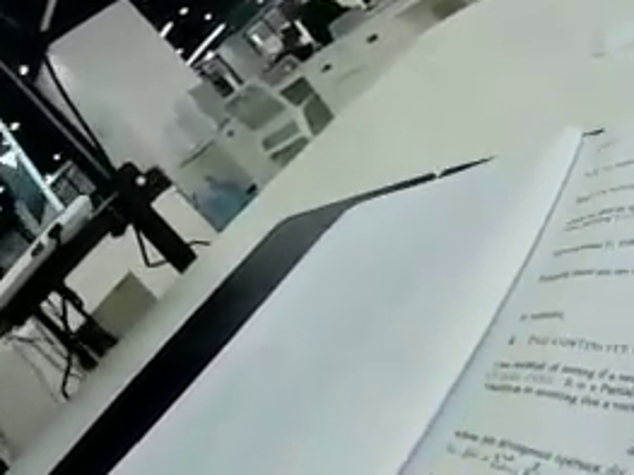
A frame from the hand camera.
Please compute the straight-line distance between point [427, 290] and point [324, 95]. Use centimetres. 281.1
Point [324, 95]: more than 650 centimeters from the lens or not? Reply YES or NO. NO
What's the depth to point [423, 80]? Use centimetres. 57.3
